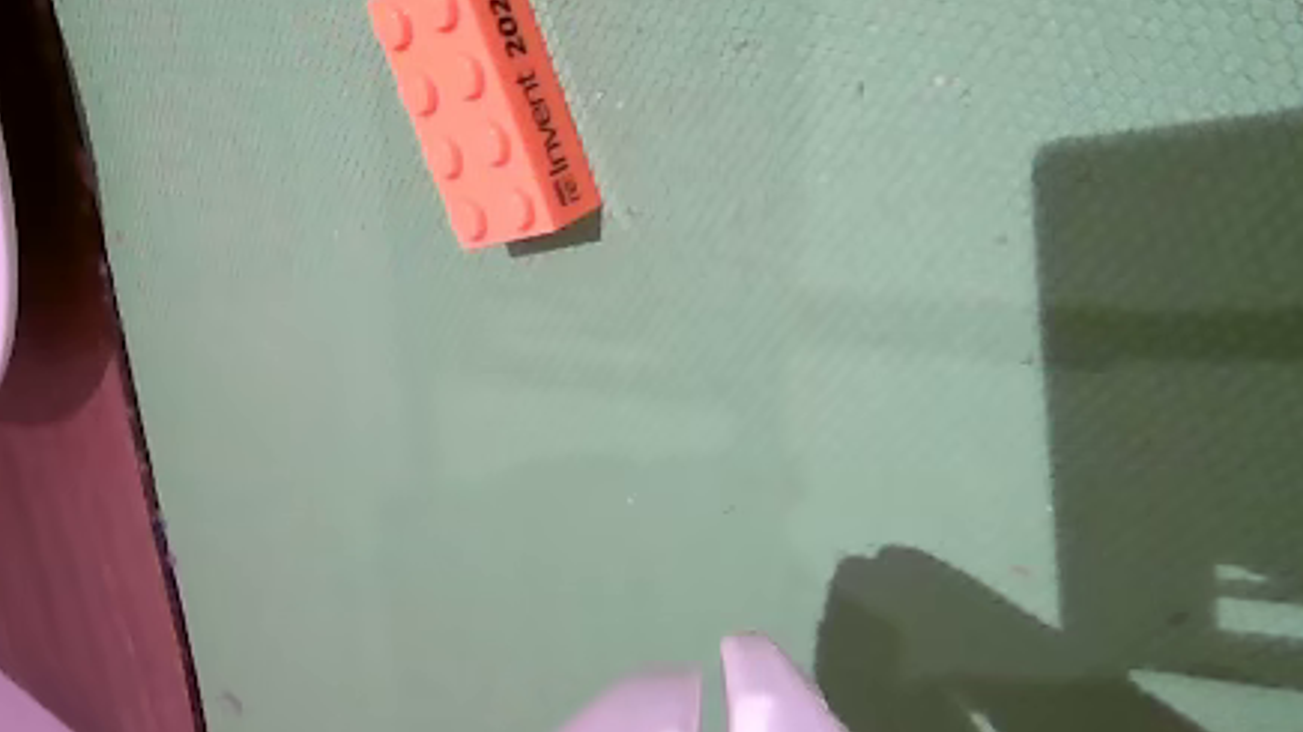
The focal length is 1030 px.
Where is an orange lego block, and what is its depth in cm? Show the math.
Pixel: (455, 28)
Edge pixels: (416, 127), (554, 77)
Span in the image = √((554 - 416)² + (127 - 77)²) = 147 px
Real span ≈ 2.0 cm
Distance from the camera = focal length × real span / span in the image = 1030 × 2.0 / 147 = 14.0 cm
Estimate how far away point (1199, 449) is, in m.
0.11
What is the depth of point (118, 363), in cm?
24.0
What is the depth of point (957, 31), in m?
0.10
